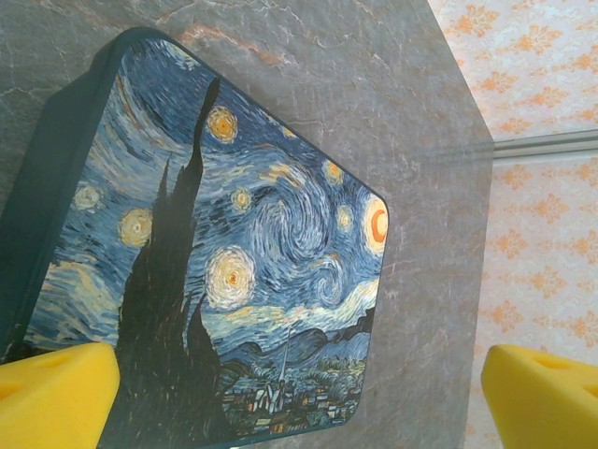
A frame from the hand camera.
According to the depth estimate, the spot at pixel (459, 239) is 0.569 m from the camera.
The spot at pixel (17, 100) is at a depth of 0.146 m.
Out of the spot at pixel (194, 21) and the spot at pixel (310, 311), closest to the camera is the spot at pixel (310, 311).
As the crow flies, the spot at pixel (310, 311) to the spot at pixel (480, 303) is 0.659 m.
